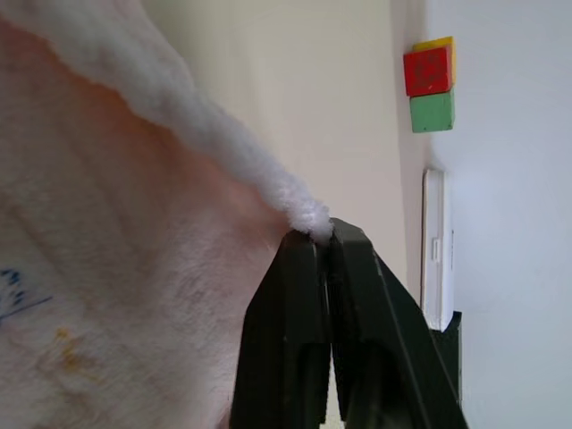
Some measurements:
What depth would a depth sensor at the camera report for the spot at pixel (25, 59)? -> Looks like 66mm.
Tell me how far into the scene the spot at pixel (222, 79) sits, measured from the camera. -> The spot at pixel (222, 79) sits about 117mm away.
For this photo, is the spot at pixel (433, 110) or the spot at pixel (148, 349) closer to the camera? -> It looks like the spot at pixel (148, 349) is nearer.
